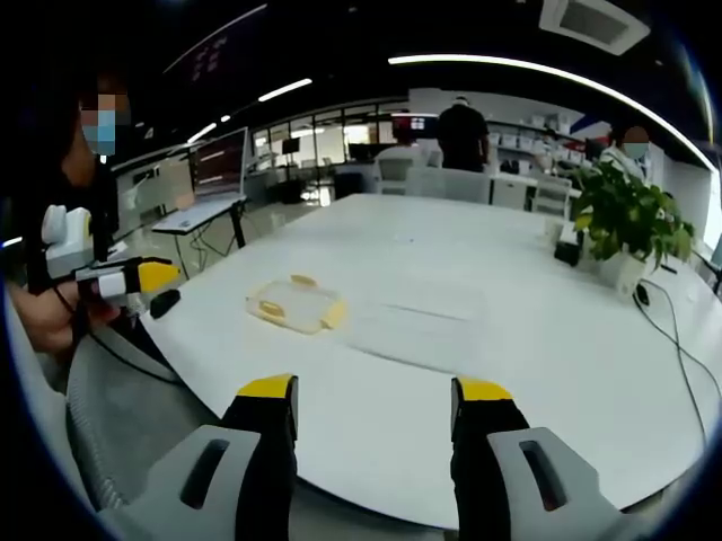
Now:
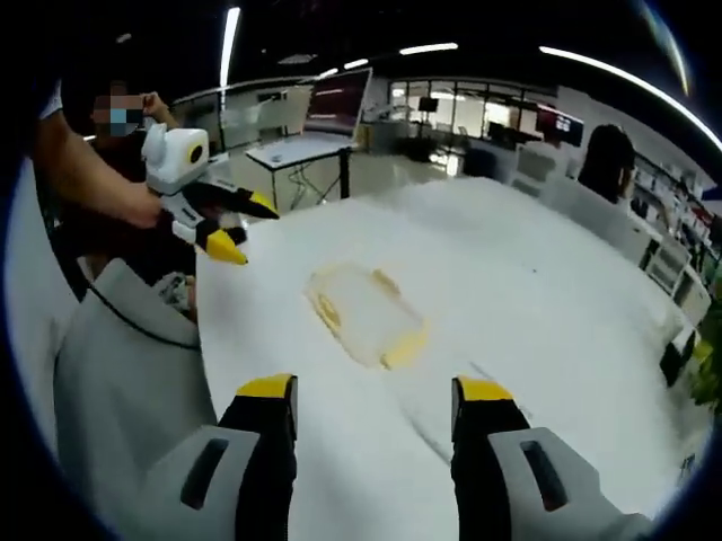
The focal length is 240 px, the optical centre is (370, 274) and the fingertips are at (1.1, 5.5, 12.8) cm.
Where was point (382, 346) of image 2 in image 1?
[320, 317]
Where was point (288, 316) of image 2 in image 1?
[241, 329]
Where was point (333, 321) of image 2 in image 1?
[278, 315]
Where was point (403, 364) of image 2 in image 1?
[341, 323]
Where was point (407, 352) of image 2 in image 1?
[339, 315]
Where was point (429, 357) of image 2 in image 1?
[356, 313]
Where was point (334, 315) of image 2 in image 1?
[277, 310]
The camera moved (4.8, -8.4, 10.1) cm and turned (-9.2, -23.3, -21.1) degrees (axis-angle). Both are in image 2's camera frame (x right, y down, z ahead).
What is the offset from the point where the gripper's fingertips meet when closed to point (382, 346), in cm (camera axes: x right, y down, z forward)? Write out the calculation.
In image 1: (320, 317)
Lens distortion: small
Corrected for the turn = (320, 317) rotated by (9.2, 23.3, 21.1) degrees = (412, 276)
Shift in y = 276 - 346 = -70 px
Pixels from centre = 276 - 274 = 2 px
Depth = (focal length × move down - pixels from centre × move ahead) / shift = (240 × (-8.4) - 2 × 10.1) / (-70) = (-2016 - 20.2) / (-70) = -2036.2 / (-70) = 29.1 cm
Right of the camera ≈ 1.5 cm
Down from the camera ≈ 9.1 cm
From the fingertips = (right, down, depth) - fingertips = (1.5, 9.1, 29.1) - (1.1, 5.5, 12.8) = (0.4, 3.6, 16.3) cm
Between the fingers? no
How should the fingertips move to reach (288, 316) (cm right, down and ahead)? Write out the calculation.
In image 1: (241, 329)
Lens distortion: too large to triangulate
Depth ≈ 32.0 cm
Right of the camera ≈ -11.7 cm
Down from the camera ≈ 5.9 cm
From the fingertips = (right, down, depth) - fingertips = (-11.7, 5.9, 32.0) - (1.1, 5.5, 12.8) = (-12.8, 0.4, 19.2) cm
Between the fingers? no
